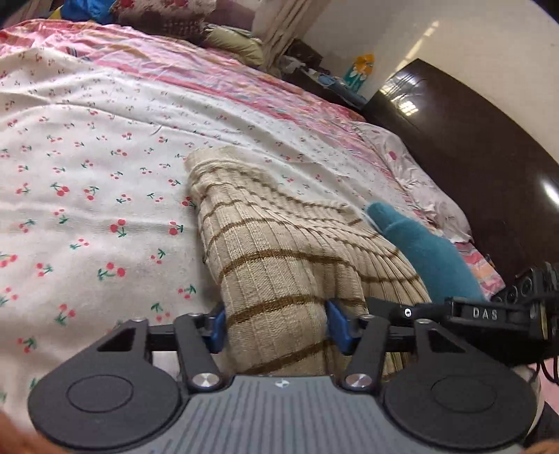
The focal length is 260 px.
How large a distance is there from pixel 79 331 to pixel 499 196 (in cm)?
127.9

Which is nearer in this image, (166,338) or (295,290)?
(166,338)

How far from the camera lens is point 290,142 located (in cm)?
48.0

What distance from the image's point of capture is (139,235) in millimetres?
171

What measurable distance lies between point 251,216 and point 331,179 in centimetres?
32.6

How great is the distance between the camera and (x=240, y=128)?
16.04 inches

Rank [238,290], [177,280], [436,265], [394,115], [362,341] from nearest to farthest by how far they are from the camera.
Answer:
[362,341], [238,290], [177,280], [436,265], [394,115]

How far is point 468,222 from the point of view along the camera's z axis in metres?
0.852

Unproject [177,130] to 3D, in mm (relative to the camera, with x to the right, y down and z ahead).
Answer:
(-137, -148, 303)

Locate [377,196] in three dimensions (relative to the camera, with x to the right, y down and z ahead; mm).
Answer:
(216, -101, 546)

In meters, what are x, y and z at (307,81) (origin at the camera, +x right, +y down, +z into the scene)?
(0.179, -1.056, 1.483)

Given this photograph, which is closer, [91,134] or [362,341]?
[362,341]

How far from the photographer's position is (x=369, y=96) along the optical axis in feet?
5.100

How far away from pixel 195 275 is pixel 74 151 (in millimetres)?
177

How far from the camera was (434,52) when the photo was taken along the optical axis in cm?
111.9

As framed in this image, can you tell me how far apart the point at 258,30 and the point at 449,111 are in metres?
1.447

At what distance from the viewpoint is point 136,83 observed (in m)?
0.333

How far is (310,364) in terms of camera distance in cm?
12.0

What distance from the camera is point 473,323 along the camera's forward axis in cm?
13.6

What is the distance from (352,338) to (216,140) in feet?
1.053

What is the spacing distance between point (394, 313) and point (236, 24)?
2041 millimetres

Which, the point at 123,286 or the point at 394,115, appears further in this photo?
the point at 394,115

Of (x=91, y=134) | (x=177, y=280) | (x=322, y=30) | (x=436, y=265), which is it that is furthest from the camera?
(x=322, y=30)
